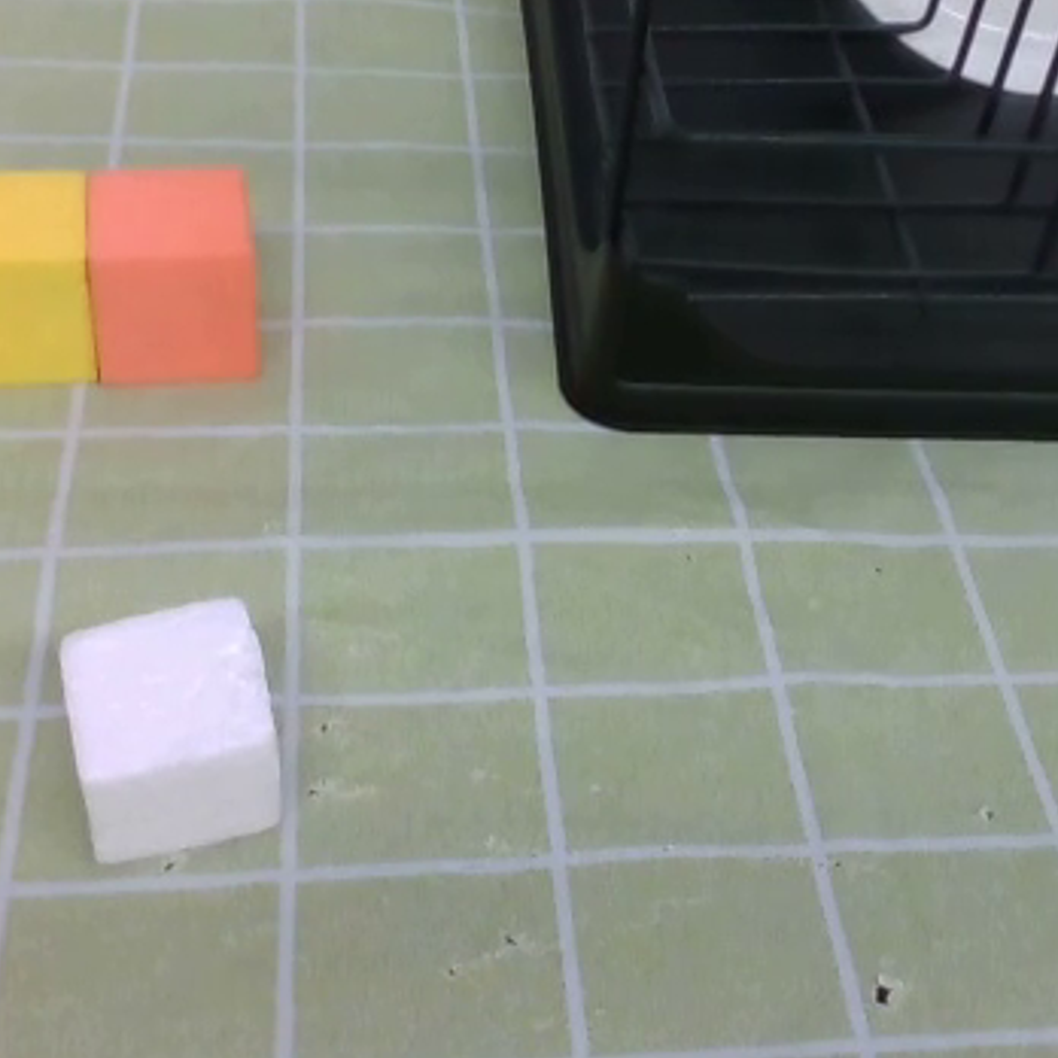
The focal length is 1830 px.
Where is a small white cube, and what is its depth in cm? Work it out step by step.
Location: (174, 728)
Edges: (150, 615), (197, 847)
Size in pixels = √((197 − 150)² + (847 − 615)²) = 237 px
Actual size ≈ 4.2 cm
Depth = focal length × actual size / size in pixels = 1830 × 4.2 / 237 = 32.4 cm
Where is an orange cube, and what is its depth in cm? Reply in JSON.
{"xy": [174, 272], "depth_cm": 41.1}
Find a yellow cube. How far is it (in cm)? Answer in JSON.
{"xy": [1, 278], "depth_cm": 40.5}
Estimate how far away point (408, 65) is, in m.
0.558
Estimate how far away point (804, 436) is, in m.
0.433
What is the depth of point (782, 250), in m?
0.461
